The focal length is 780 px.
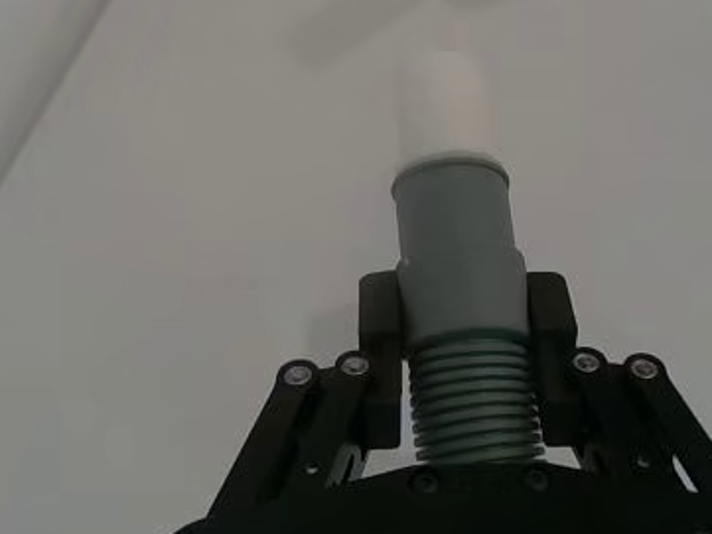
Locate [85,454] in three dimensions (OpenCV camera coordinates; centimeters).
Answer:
(-8.8, 6.1, 26.8)

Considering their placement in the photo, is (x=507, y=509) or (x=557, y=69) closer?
(x=507, y=509)

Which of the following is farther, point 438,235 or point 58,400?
point 58,400

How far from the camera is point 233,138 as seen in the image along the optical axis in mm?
311

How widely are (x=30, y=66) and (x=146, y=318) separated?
14.0 cm

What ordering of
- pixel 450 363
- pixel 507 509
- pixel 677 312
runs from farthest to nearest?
1. pixel 677 312
2. pixel 450 363
3. pixel 507 509

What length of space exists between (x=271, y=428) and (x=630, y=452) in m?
0.059

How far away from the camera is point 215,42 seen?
0.331 metres

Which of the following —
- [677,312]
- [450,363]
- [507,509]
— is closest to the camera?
[507,509]

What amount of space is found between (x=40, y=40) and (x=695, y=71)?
10.83 inches

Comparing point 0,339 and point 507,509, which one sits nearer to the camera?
point 507,509

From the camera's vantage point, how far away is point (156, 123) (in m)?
0.323

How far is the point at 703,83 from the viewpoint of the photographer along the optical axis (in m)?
0.256

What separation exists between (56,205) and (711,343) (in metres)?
0.247

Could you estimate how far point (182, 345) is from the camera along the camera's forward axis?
280 mm

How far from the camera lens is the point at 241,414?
265 millimetres

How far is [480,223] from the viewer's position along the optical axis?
15.7 centimetres

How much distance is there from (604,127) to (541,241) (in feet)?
0.161

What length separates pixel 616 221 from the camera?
249 millimetres

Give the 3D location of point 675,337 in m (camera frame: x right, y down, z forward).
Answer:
(0.097, 0.022, 0.229)

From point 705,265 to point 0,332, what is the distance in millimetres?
246

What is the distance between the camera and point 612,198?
0.253m

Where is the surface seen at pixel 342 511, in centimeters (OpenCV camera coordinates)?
(-0.2, 3.2, 10.5)
